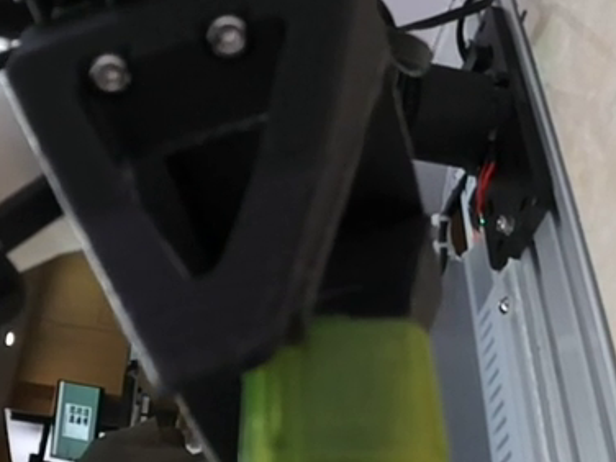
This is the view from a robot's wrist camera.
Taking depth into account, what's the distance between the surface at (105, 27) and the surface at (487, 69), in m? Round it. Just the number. 0.44
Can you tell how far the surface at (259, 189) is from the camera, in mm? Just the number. 113
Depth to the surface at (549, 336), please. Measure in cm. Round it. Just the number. 42
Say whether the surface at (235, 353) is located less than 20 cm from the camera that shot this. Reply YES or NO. YES.
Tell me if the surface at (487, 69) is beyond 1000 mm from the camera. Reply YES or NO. NO.
